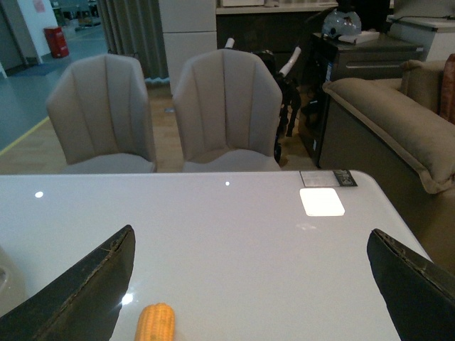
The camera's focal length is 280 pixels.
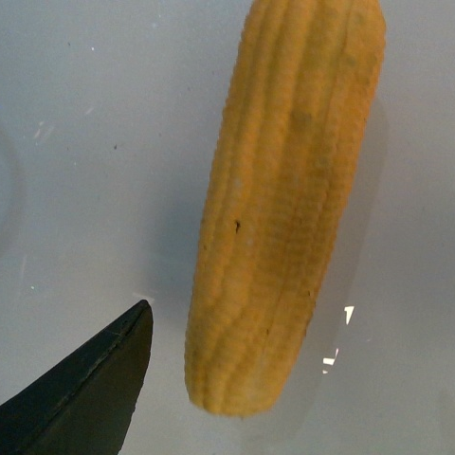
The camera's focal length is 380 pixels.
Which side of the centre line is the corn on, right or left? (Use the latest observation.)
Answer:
right
